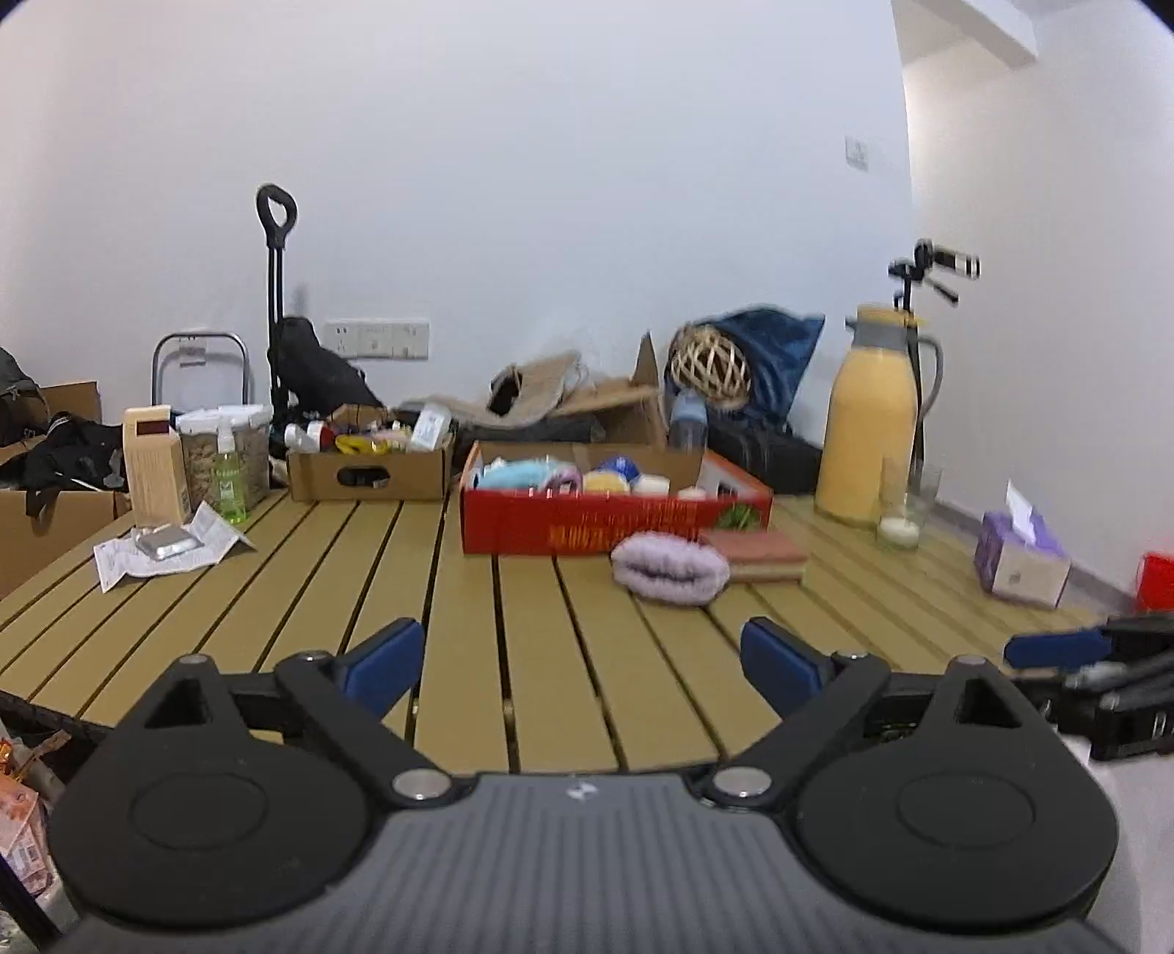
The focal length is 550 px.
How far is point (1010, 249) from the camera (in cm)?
159.4
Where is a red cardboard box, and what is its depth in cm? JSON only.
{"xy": [588, 518], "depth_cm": 55.0}
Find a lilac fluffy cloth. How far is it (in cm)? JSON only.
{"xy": [672, 567], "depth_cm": 47.5}
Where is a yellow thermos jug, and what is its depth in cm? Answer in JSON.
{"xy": [874, 426], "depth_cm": 68.7}
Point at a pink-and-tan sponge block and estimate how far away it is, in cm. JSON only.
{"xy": [764, 555], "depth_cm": 51.5}
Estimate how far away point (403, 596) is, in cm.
45.1
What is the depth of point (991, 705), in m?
0.07
